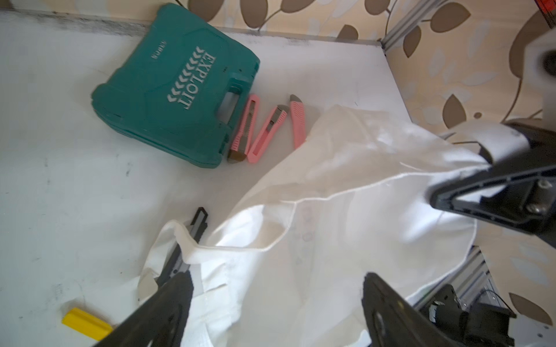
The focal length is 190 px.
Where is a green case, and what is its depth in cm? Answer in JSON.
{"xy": [159, 100], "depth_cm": 30.1}
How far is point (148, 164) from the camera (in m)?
0.32
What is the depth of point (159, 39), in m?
0.32
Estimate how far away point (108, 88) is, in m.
0.28
